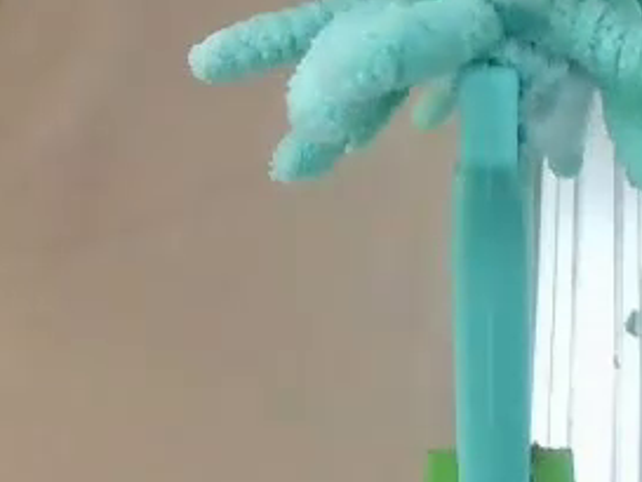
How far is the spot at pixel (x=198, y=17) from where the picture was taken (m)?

0.572 m

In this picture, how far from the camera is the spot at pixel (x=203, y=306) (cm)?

47.5 cm

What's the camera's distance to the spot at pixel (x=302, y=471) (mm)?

420 mm

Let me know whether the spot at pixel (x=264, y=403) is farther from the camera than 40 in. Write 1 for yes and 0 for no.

0

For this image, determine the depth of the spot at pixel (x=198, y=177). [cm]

51.4 cm

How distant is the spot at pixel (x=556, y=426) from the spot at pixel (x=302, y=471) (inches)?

7.9 in

